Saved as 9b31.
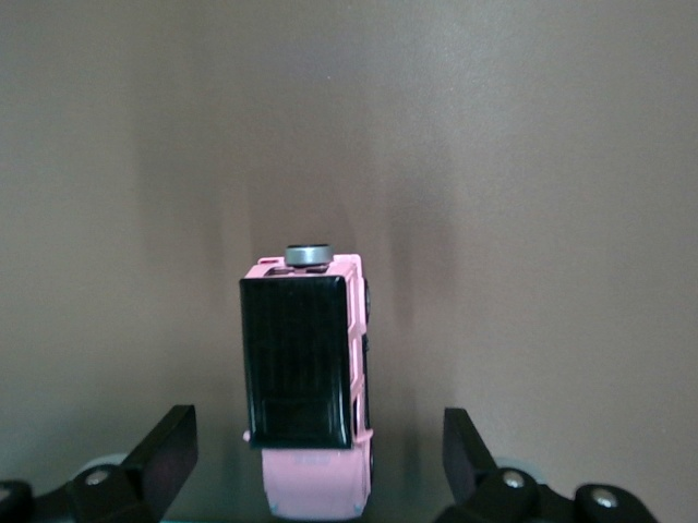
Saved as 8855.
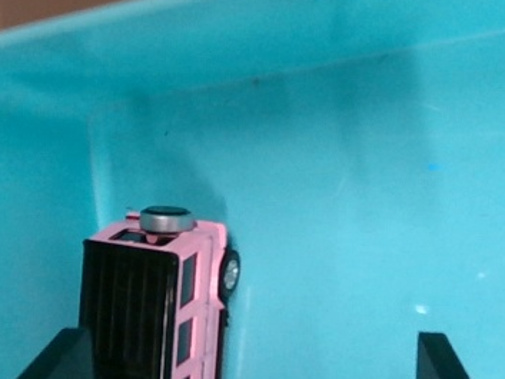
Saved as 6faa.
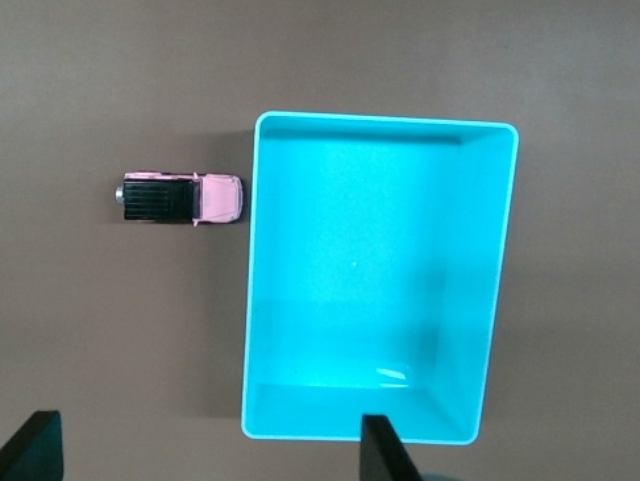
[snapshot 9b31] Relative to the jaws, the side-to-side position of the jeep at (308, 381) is 0.4 cm to the left.
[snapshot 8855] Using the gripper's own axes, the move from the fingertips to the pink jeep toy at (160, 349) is 3.7 cm to the left, 1.9 cm down and 3.3 cm forward.
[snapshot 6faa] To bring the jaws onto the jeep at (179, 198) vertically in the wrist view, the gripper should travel 6.0 cm up.
